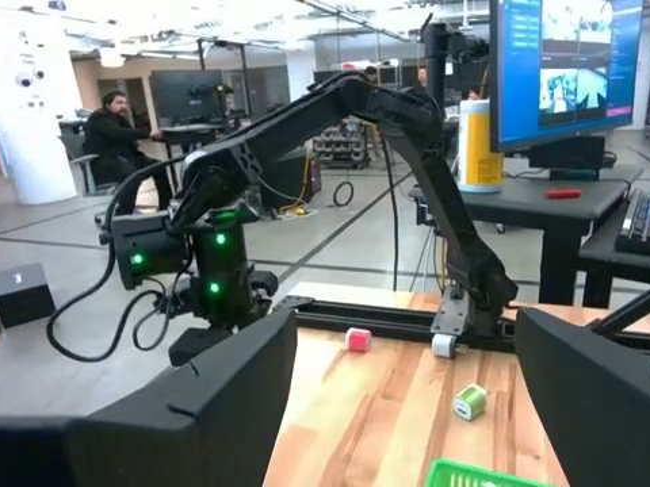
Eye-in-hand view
### Is it the spot at pixel (x=524, y=356) or the spot at pixel (x=62, y=72) that's closer to the camera?
The spot at pixel (x=524, y=356).

### Compute the depth of the spot at pixel (x=201, y=95) in camera coordinates.
Roughly 428 centimetres.

### How far off is the spot at pixel (x=58, y=330) from whoever took this picture?
Roughly 278 centimetres.

### What's the depth of the spot at pixel (x=333, y=100) in this frame?
Roughly 50 centimetres.

### Which object, the spot at pixel (x=64, y=138) or the spot at pixel (x=555, y=221), has more distance to the camera?
The spot at pixel (x=64, y=138).

